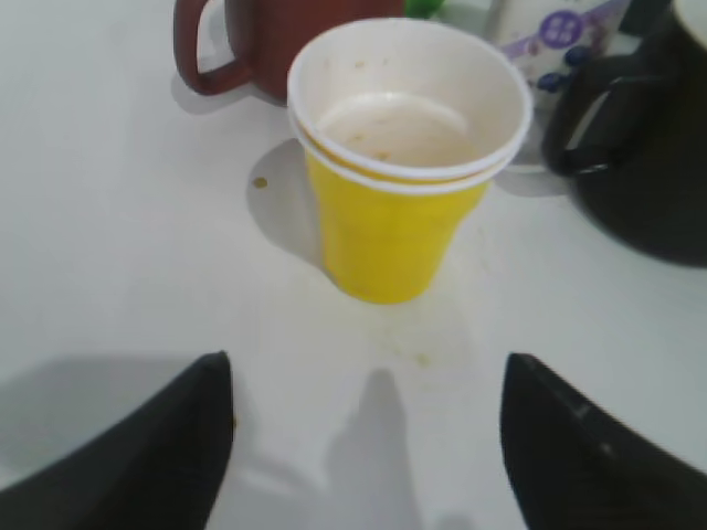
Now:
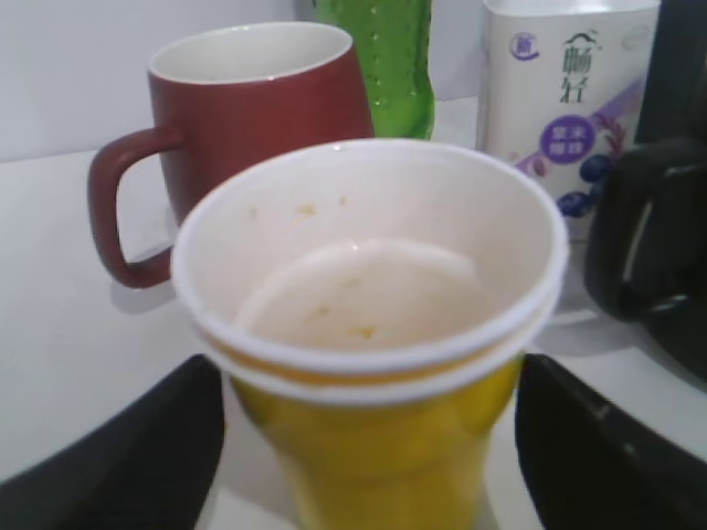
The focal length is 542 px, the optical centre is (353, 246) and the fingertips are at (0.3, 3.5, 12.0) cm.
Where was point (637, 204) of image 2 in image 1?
[594, 95]
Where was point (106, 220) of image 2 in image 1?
[188, 39]
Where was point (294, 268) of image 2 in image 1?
[346, 104]
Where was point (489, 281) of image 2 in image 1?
[476, 135]
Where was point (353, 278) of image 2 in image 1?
[383, 118]
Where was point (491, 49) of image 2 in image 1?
out of view
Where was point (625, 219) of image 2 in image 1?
[578, 107]
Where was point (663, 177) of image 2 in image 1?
[612, 82]
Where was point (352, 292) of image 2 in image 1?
[380, 127]
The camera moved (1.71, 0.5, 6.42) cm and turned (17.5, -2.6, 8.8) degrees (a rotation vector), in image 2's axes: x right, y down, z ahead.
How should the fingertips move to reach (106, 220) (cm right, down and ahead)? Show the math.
In image 1: (188, 39)
Lens distortion: small
Corrected for the turn = (188, 39) rotated by (-17.5, 2.6, -8.8) degrees = (208, 238)
Parallax in x = 208 − 106 = 102 px
Pixels from centre = 208 − 353 = -145 px
Depth = (focal length × move right − pixels from centre × move ahead) ÷ parallax = (542 × 1.71 − (-145) × 6.42) ÷ 102 = (926.82 − (-930.9)) ÷ 102 = 1857.72 ÷ 102 = 18.2 cm
Right of the camera = (x − centre x) × depth ÷ focal length = (106 − 353) × 18.2 ÷ 542 = -8.3 cm
Down from the camera = (y − centre y) × depth ÷ focal length = (220 − 246) × 18.2 ÷ 542 = -0.9 cm
From the fingertips = (right, down, depth) − fingertips = (-8.3, -0.9, 18.2) − (0.3, 3.5, 12.0) = (-8.6, -4.4, 6.2) cm
Is that point where the fingertips would close? no
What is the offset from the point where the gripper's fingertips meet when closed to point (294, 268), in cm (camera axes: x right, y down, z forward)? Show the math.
In image 1: (346, 104)
Lens distortion: small
Corrected for the turn = (346, 104) rotated by (-17.5, 2.6, -8.8) degrees = (362, 273)
Parallax in x = 362 − 294 = 68 px
Pixels from centre = 362 − 353 = 9 px
Depth = (focal length × move right − pixels from centre × move ahead) ÷ parallax = (542 × 1.71 − 9 × 6.42) ÷ 68 = (926.82 − 57.78) ÷ 68 = 869.04 ÷ 68 = 12.8 cm
Right of the camera = (x − centre x) × depth ÷ focal length = (294 − 353) × 12.8 ÷ 542 = -1.4 cm
Down from the camera = (y − centre y) × depth ÷ focal length = (268 − 246) × 12.8 ÷ 542 = 0.5 cm
From the fingertips = (right, down, depth) − fingertips = (-1.4, 0.5, 12.8) − (0.3, 3.5, 12.0) = (-1.7, -3.0, 0.8) cm
Is that point where the fingertips would close? no
